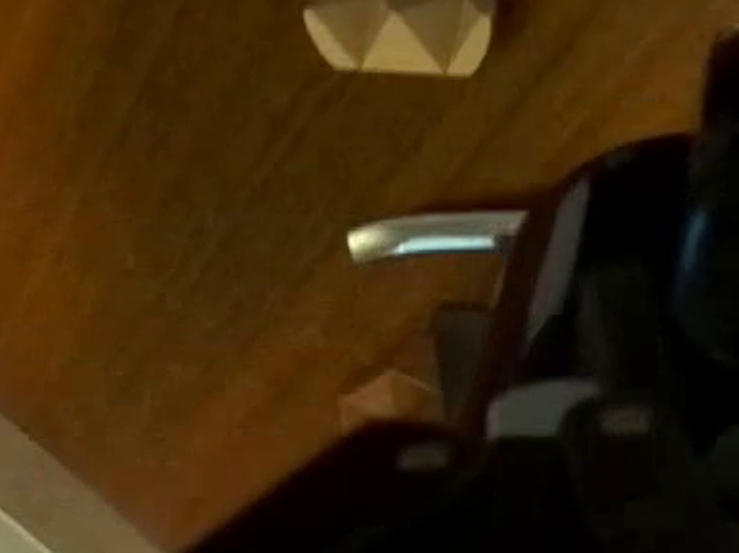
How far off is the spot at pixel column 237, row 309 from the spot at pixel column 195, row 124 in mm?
Approximately 85 millimetres.

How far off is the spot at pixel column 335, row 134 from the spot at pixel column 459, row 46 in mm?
Approximately 83 millimetres.

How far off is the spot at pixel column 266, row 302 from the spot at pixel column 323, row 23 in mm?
Approximately 145 millimetres.

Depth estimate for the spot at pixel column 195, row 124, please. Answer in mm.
It's roughly 569 millimetres from the lens.

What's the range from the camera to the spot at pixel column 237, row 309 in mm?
Maybe 605 millimetres.

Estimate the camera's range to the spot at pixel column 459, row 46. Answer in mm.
Maybe 475 millimetres.

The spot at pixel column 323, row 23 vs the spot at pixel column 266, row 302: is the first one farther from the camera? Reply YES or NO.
NO.

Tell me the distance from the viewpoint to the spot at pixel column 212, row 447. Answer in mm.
It's roughly 651 millimetres from the lens.

